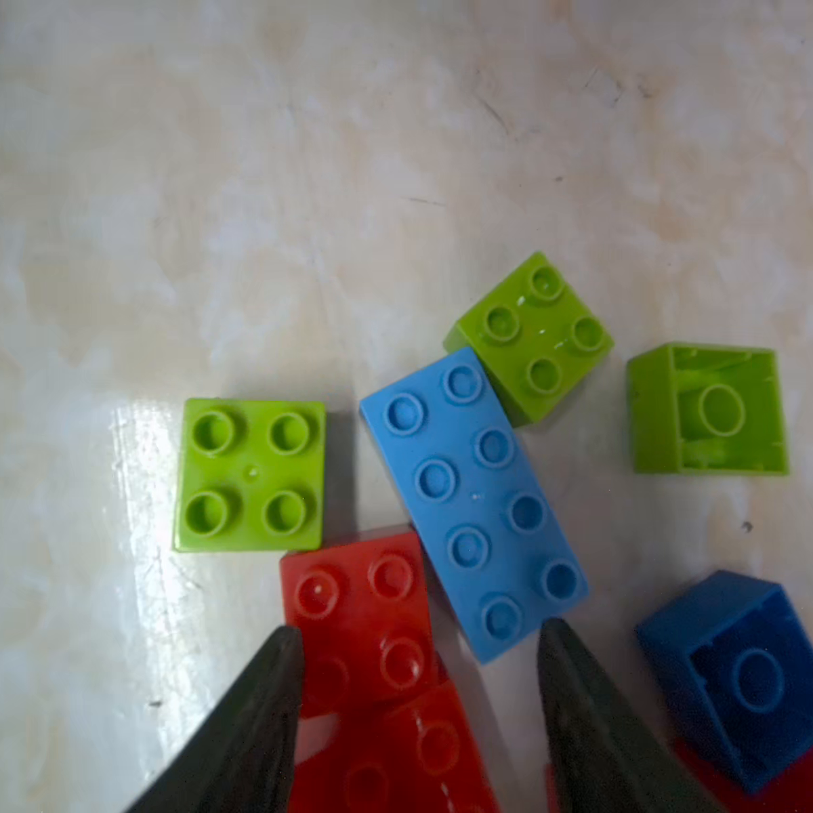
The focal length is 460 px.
Suppose the lens faces south horizontally: is the green brick @ column 706, row 416 more to the west or east of the image centre?
West.

If things can only be pushed leftward in the camera's view, which of the red square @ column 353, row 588 or the green brick @ column 706, row 416 should be pushed to widen the gap between them?
The red square.

